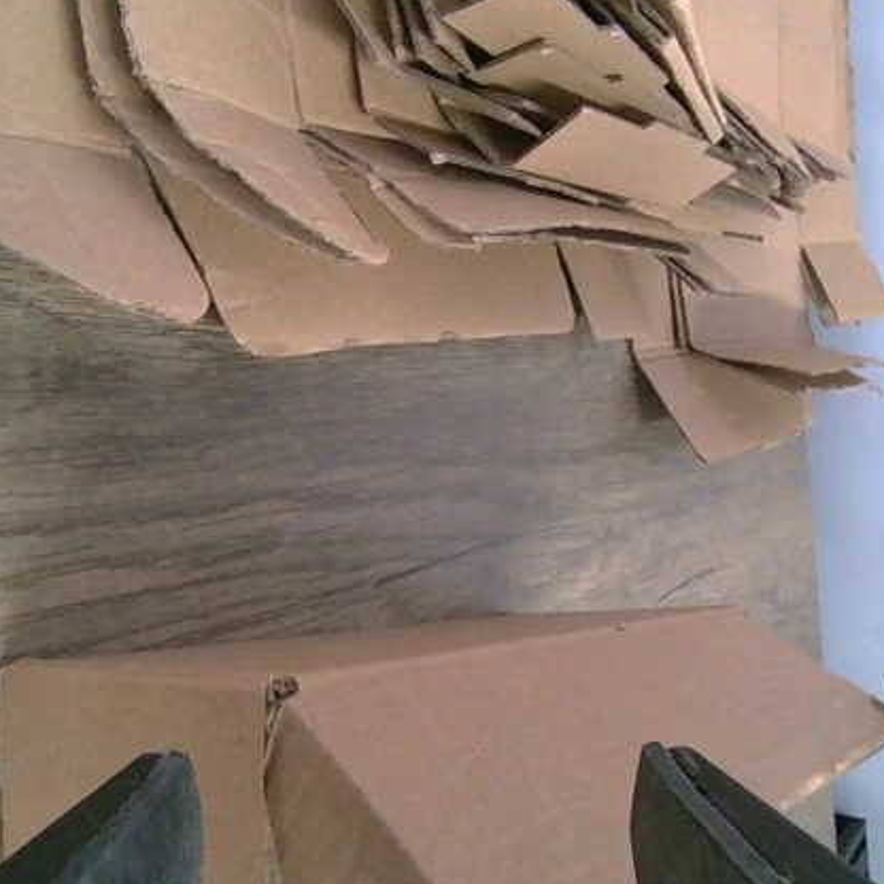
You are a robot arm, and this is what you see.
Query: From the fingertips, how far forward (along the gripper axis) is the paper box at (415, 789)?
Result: About 1.4 centimeters.
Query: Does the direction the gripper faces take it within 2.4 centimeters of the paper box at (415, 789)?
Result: Yes.
